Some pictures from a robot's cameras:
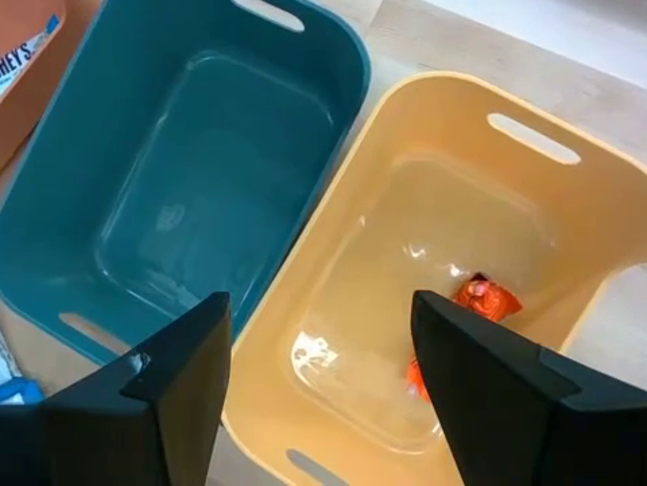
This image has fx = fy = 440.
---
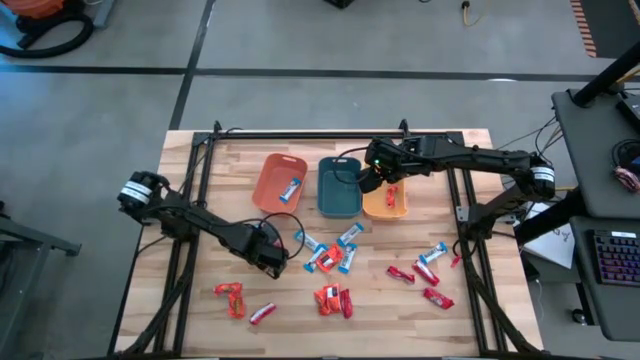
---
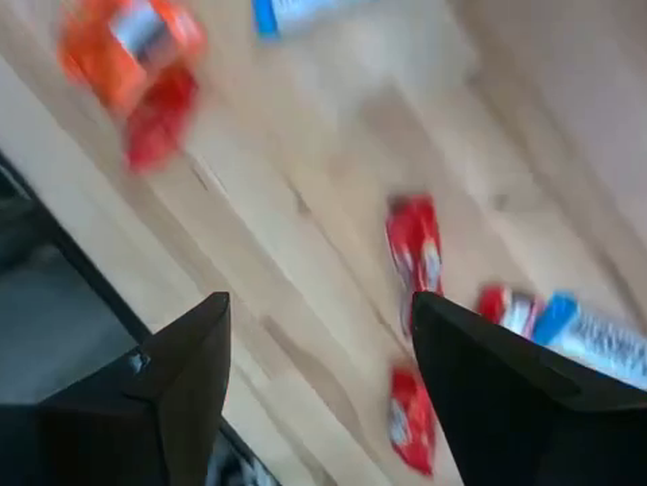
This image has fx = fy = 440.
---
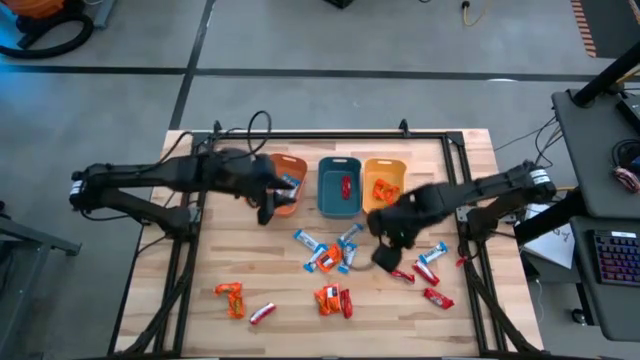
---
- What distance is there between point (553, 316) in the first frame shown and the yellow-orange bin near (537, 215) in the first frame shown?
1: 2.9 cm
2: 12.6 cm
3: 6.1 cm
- 3
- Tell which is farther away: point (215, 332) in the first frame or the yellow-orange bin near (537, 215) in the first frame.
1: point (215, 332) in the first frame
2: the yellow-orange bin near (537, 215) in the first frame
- 2
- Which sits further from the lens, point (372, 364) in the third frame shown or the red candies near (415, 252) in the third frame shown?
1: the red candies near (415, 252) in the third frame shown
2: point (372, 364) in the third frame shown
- 2
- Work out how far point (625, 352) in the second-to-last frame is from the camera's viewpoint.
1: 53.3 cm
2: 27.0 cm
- 2
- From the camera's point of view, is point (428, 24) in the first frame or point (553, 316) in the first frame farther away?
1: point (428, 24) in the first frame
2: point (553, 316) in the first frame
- 1
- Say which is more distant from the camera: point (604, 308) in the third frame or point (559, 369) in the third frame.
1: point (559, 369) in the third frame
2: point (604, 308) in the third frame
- 2
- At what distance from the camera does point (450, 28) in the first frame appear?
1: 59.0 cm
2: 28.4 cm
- 2
